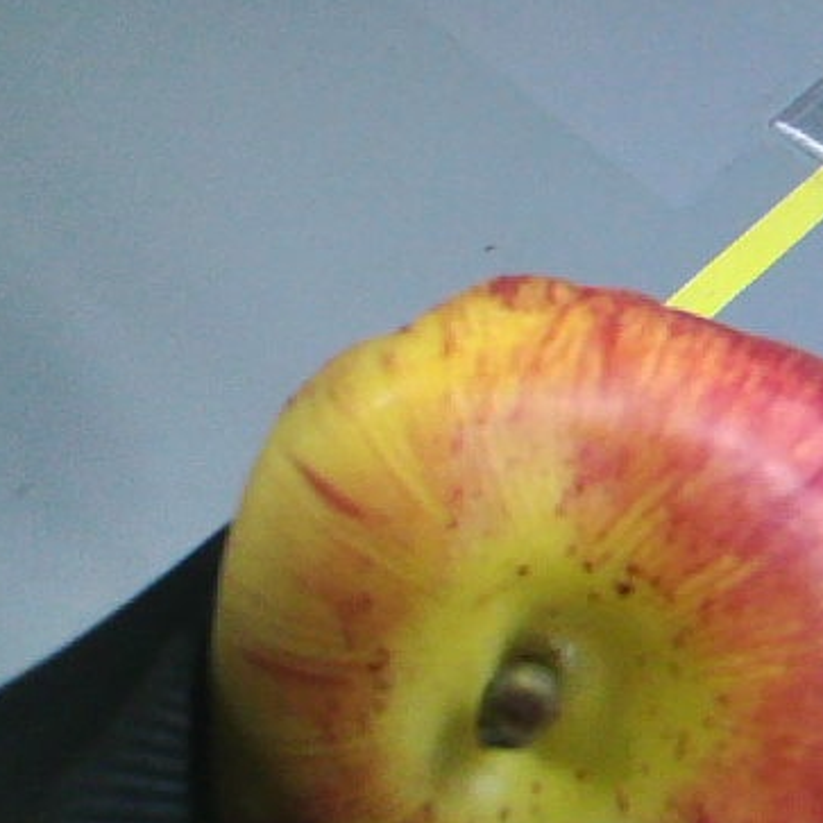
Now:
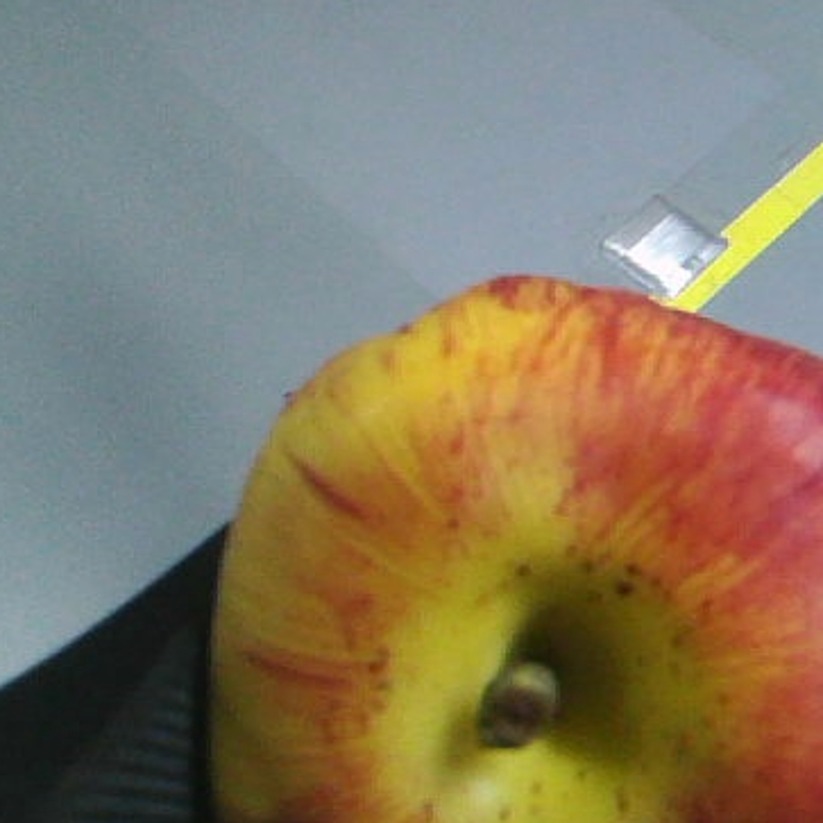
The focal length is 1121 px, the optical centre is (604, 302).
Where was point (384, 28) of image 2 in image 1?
out of view
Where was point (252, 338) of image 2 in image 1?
[453, 200]
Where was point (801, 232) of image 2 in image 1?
out of view
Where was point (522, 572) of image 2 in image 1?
moved
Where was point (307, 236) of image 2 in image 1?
[495, 112]
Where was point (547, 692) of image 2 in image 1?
moved
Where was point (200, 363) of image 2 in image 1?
[407, 220]
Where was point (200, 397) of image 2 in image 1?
[410, 249]
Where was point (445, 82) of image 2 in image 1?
out of view
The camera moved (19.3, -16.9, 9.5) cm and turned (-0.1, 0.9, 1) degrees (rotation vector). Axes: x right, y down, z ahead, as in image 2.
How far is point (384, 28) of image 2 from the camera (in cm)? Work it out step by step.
Match in image 1: out of view, so can't triangulate
Depth by eye ≈ 156.3 cm
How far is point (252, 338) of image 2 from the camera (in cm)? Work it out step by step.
Match in image 1: (453, 200)
Lens distortion: small
Without the rotation = (453, 200) rotated by (0.1, -0.9, -1) degrees = (433, 201)
Disparity in x = 433 - 252 = 181 px
Pixels from centre = 433 - 604 = -171 px
Depth = (focal length × move right - pixels from centre × move ahead) / disparity = (1121 × 19.3 - (-171) × 9.5) / 181 = (21635.3 - (-1624.5)) / 181 = 23259.8 / 181 = 128.5 cm
